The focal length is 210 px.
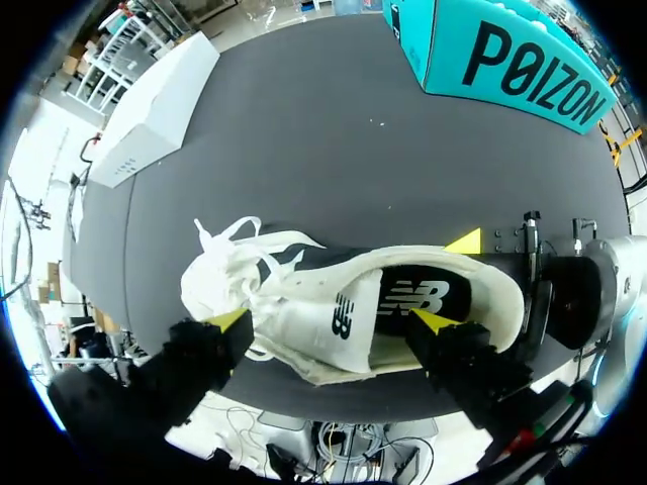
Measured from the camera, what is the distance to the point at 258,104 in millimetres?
259

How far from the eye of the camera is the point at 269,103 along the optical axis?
25.5 cm

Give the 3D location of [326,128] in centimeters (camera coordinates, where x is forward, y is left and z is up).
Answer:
(23.0, 0.2, 12.9)

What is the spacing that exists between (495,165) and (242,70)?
443 millimetres

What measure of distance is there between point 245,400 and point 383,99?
43.3 centimetres

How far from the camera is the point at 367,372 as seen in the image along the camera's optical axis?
107 millimetres

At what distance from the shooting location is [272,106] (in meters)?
0.253

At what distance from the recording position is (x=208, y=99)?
0.960 feet

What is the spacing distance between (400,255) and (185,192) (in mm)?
309

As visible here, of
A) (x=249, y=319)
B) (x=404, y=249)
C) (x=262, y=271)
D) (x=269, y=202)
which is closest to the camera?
(x=249, y=319)

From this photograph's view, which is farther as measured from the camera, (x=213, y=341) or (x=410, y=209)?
(x=410, y=209)

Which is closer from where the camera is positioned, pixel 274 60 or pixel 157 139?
pixel 157 139

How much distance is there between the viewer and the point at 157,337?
0.254 m

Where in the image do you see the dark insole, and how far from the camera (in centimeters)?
(420, 297), 14.8 centimeters

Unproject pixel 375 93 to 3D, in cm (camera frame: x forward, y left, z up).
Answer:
(22.4, -6.2, 18.6)

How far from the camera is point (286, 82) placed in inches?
10.07

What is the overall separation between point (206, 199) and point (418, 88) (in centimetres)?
32.3

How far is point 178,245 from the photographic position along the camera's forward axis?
25.7cm
